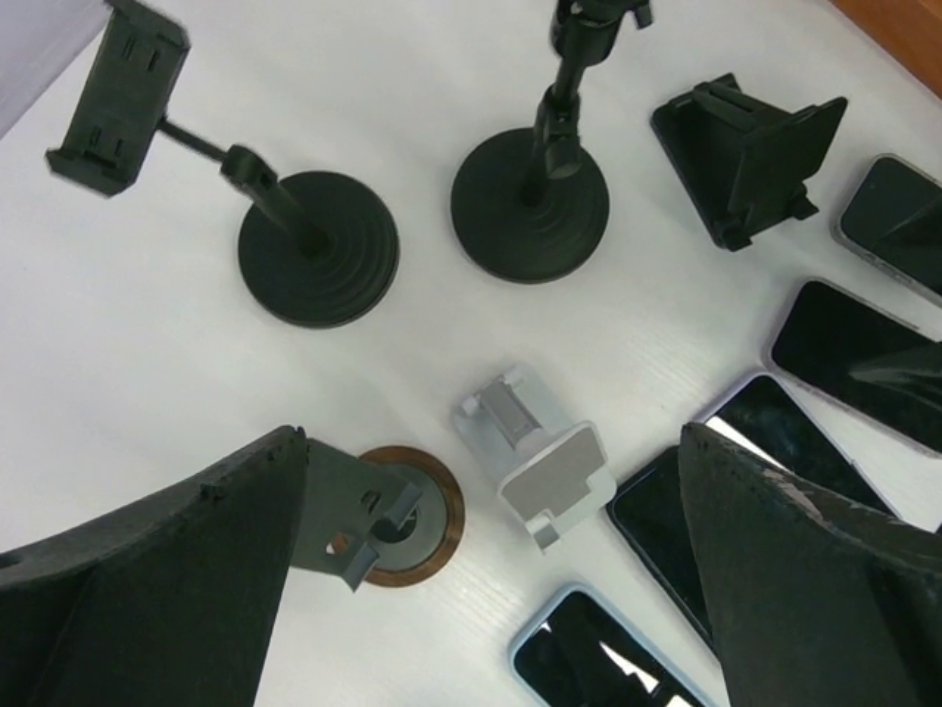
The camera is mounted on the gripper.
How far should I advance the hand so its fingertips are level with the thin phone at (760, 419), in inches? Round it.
Looks like 6 inches.
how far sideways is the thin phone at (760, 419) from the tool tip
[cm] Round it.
18 centimeters to the right, roughly.
